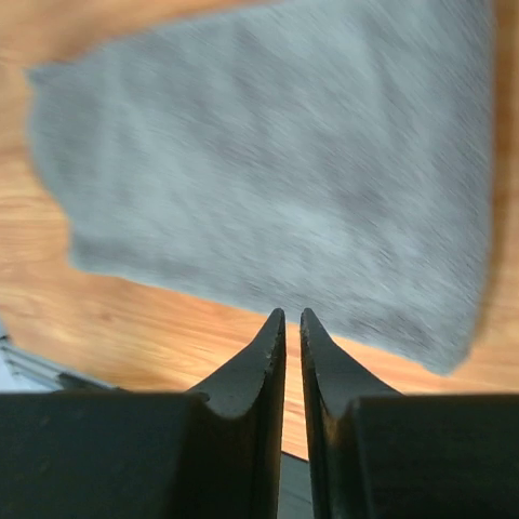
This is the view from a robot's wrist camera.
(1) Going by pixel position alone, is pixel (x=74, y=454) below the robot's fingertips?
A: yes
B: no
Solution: A
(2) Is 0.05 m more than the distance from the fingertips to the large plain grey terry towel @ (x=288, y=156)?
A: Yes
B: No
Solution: B
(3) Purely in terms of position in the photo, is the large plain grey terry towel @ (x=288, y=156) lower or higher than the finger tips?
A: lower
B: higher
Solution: B
